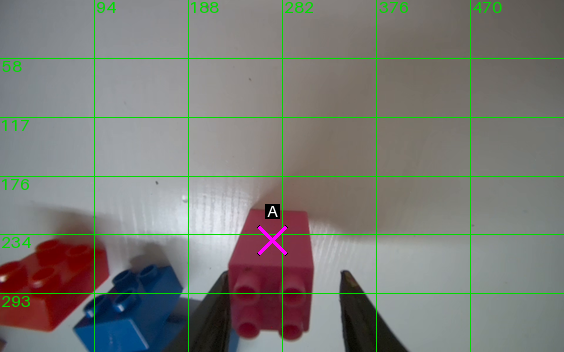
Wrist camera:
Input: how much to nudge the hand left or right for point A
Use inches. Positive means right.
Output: -0.2
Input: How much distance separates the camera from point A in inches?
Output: 3.3
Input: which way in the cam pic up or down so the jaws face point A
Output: up
